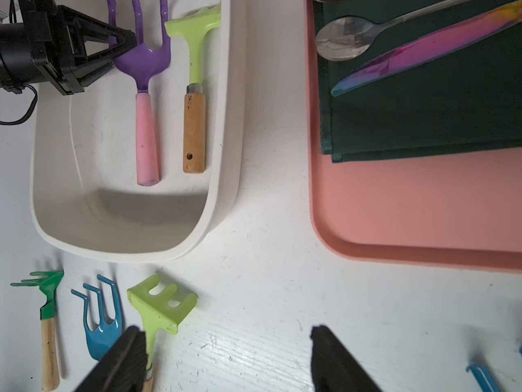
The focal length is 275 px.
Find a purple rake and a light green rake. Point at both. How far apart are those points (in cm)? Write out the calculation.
Purple rake: pixel (146, 131), depth ≈ 32.9 cm
Light green rake: pixel (194, 68), depth ≈ 30.1 cm
Gap across the image ≈ 8.5 cm
Depth gap = 32.9 - 30.1 = 2.8 cm
Total distance = √(gap across the image² + depth gap²) = √(8.5² + 2.8²) = 8.9 cm
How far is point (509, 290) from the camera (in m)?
0.178
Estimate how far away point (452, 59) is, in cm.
19.8
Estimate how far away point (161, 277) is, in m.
0.327
